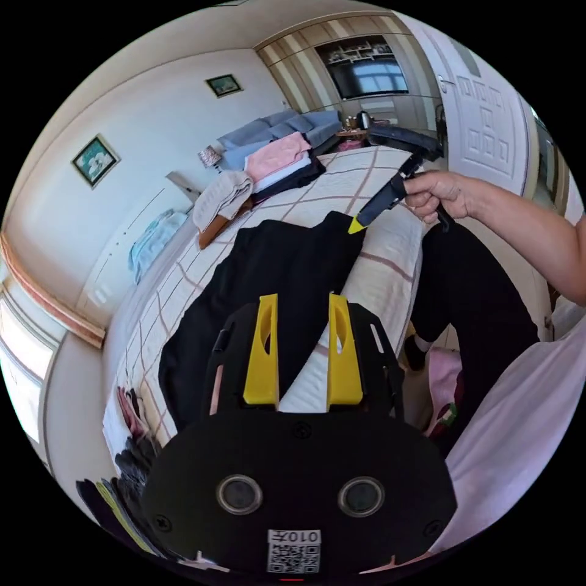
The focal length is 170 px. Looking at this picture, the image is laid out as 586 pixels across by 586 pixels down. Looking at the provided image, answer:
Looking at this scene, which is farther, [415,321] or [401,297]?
[415,321]

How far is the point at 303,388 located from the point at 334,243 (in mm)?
248

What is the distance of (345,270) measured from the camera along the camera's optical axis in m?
0.27

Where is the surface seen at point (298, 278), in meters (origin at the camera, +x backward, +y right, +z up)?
(-0.301, 0.008, 0.036)

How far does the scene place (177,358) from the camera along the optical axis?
0.35 m

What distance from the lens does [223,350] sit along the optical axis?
0.265 feet

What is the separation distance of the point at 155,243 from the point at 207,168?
47.64 inches

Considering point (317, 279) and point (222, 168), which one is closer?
point (317, 279)

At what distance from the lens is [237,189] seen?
52.6cm

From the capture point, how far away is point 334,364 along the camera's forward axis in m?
0.07

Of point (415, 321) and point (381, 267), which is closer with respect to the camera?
point (381, 267)

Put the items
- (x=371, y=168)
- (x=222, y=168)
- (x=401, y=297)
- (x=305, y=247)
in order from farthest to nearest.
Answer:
(x=222, y=168), (x=371, y=168), (x=305, y=247), (x=401, y=297)

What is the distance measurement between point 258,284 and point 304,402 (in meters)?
0.23

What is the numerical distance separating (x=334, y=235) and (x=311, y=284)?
4.29 inches

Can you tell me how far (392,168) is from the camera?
363 mm

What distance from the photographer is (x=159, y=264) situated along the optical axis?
944mm

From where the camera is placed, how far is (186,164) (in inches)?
55.60

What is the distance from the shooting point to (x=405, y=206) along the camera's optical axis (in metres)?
0.30

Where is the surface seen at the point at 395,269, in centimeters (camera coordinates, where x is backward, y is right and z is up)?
(-26.1, 17.4, 5.0)

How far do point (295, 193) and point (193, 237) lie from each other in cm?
62.8

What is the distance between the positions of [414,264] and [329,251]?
16.6 centimetres

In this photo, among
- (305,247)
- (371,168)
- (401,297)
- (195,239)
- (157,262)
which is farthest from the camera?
(157,262)

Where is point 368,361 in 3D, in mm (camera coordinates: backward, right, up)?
(-74, 35, -29)
